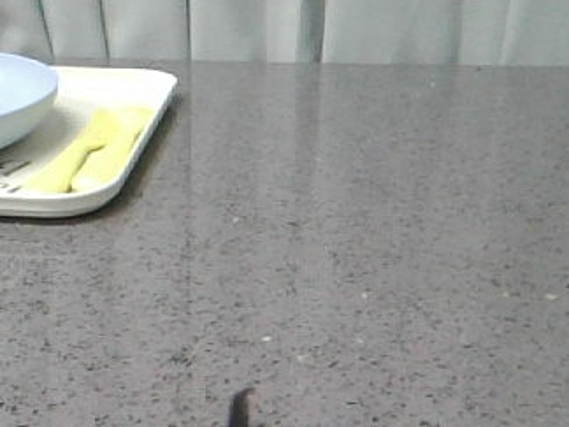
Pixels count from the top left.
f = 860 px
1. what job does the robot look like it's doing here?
it's hard to be sure, but it may be setting or clearing a table, since there's a tray with a dish and yellow utensil-like things on it.
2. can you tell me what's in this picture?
a speckled grey countertop with a white tray at the upper left holding part of a pale blue dish and some yellow utensil-like items, with a pale, curtain-like backdrop behind and a small dark tip poking in at the bottom.
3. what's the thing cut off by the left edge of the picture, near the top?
it's a pale blue bowl or dish, only partly in view.
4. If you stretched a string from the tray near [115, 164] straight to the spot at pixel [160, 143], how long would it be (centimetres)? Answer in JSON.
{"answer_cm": 7.0}
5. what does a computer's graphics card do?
it handles the work of drawing images and video for the screen.
